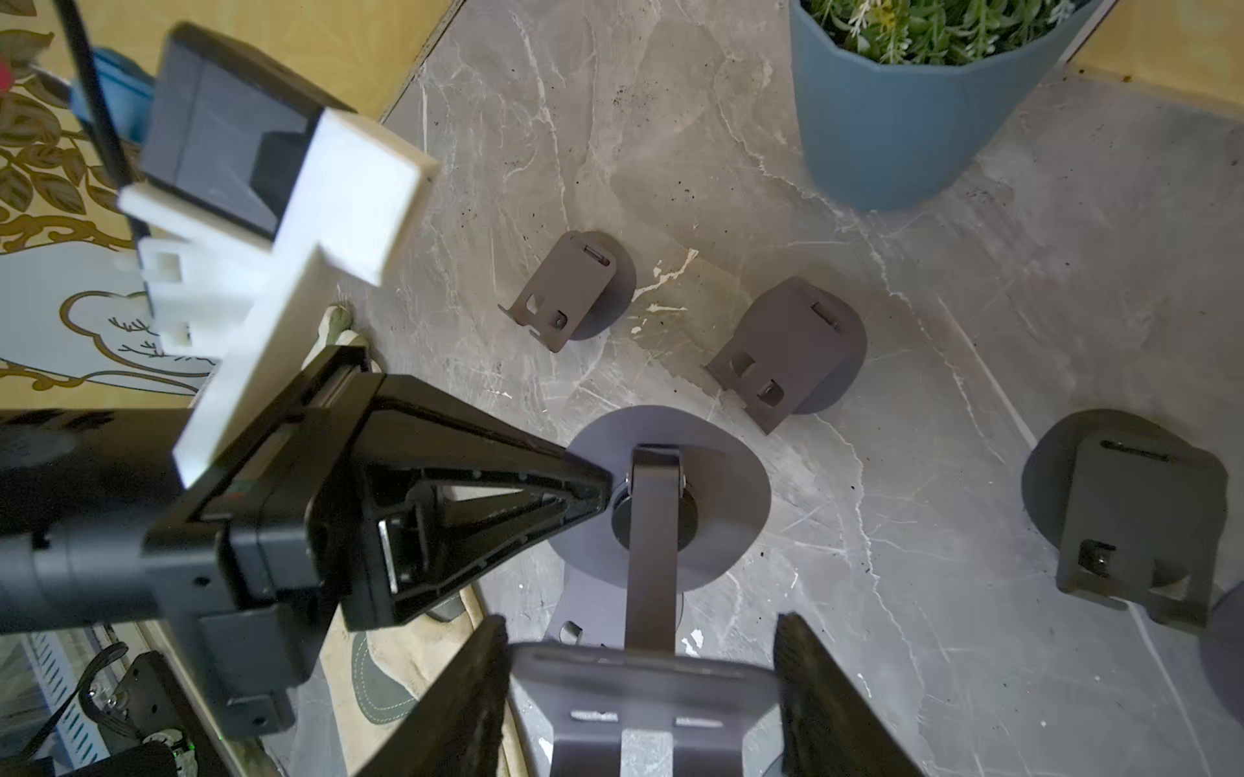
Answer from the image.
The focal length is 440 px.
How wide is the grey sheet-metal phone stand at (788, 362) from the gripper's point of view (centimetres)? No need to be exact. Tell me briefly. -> About 9 cm across.
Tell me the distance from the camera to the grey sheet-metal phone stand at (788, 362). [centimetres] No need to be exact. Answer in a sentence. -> It's about 28 cm away.
